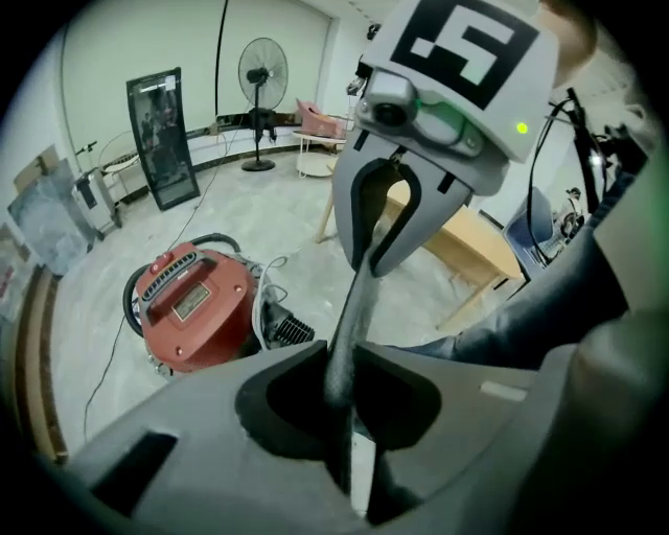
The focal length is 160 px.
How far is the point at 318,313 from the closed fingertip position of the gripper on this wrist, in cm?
58.9

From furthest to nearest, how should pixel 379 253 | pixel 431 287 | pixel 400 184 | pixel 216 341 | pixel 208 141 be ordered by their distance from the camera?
pixel 208 141 → pixel 431 287 → pixel 400 184 → pixel 216 341 → pixel 379 253

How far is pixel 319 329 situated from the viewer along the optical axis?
24.56 inches

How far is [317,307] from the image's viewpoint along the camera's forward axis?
687mm

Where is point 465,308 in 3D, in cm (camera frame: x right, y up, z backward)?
(59.0, -20.6, -58.4)

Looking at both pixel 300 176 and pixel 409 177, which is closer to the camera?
pixel 409 177

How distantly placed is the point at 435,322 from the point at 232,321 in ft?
2.970

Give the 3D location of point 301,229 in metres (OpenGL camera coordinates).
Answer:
(-0.224, 0.226, -1.015)

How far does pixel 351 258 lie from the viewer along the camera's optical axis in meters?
0.139

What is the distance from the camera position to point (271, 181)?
4.700 feet

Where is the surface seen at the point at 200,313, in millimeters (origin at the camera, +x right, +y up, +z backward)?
(-186, -70, -173)

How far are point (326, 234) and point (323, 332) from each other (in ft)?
2.052

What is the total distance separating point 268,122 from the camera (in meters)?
1.700

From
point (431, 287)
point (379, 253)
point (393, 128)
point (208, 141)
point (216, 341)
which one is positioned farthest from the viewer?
point (208, 141)

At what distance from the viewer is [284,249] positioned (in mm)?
876

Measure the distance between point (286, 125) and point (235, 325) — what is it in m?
3.059

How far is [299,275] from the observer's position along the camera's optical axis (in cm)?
78.1

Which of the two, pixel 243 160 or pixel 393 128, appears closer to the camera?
pixel 393 128

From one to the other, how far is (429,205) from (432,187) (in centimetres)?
1.2

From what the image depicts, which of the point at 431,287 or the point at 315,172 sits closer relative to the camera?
the point at 431,287

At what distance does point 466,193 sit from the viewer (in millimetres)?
77

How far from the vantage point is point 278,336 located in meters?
0.229

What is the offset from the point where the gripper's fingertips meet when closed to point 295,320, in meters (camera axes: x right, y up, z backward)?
(-0.074, -0.040, -0.138)

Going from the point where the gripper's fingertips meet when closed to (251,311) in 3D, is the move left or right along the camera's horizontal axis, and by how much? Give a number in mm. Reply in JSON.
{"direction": "left", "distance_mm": 137}

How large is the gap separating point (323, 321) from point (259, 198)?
1124mm

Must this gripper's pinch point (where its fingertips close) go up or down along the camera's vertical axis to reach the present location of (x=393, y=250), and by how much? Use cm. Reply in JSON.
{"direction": "up", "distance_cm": 6.4}

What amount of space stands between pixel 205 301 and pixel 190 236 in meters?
0.977
